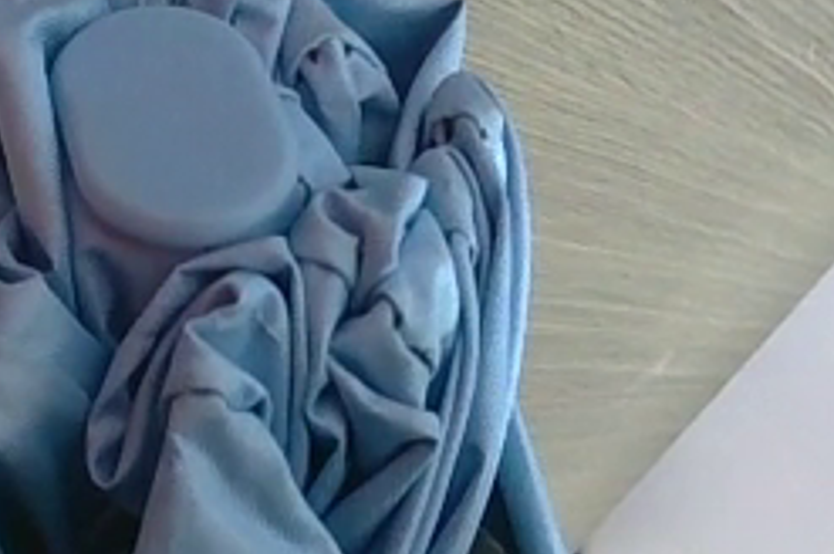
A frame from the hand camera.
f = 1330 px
1. Facing the same way as the lens, would the oval blue cap at x=177, y=146 be off to your left or right?
left
2. Hit the fabric at x=194, y=467 sideways toward the nearest side edge of the frame. Which way is that, left or right?
left
3. If this image were split down the middle into two tiles, which tile would lack the part of the fabric at x=194, y=467, left or right?
right
